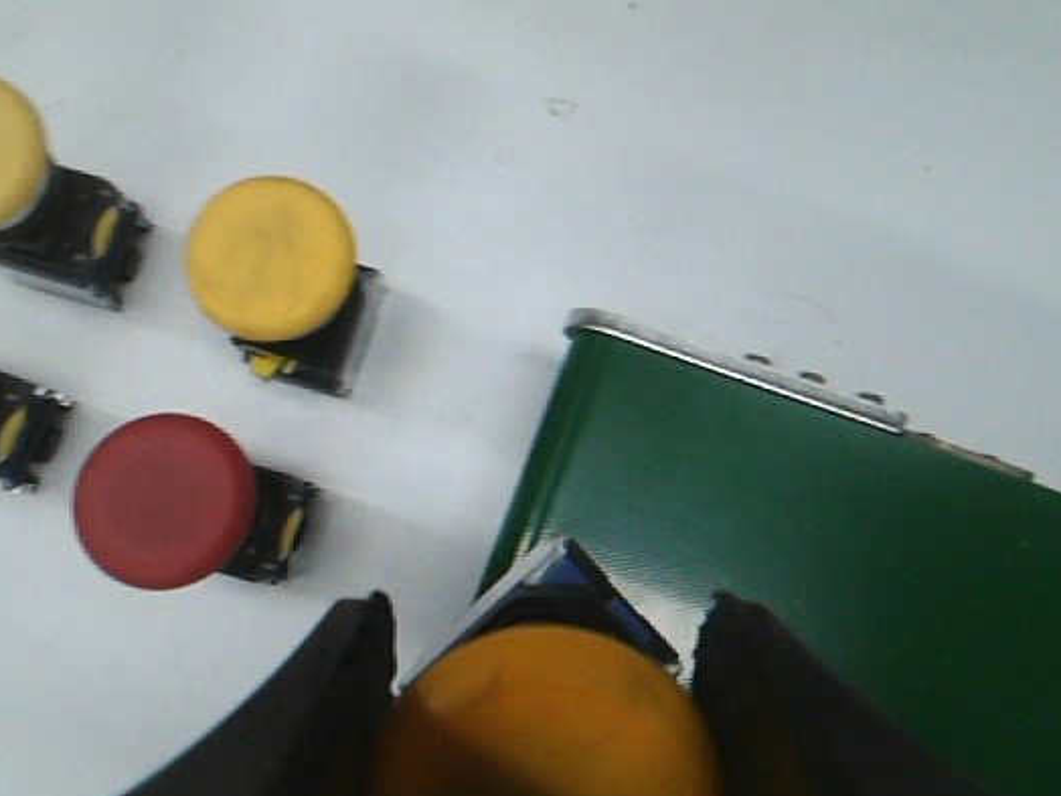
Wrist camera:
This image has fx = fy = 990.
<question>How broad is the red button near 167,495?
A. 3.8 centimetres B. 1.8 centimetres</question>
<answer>A</answer>
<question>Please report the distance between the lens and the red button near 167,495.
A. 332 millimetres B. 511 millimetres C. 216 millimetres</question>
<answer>C</answer>
